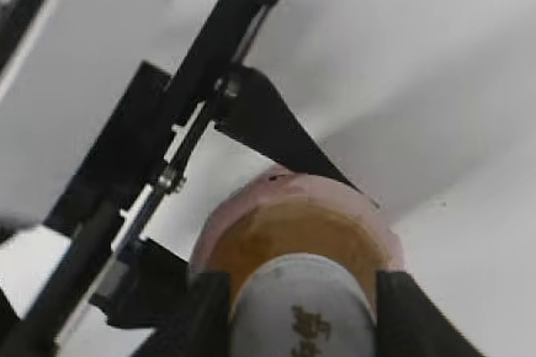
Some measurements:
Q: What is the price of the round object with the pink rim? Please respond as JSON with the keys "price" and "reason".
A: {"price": null, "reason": "The price cannot be determined from the photo."}
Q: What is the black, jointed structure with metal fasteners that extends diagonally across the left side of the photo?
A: It appears to be part of a mechanical gripper.
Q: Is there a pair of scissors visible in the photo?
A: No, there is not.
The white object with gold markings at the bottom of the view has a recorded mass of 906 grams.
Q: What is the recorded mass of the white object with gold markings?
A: 906 grams
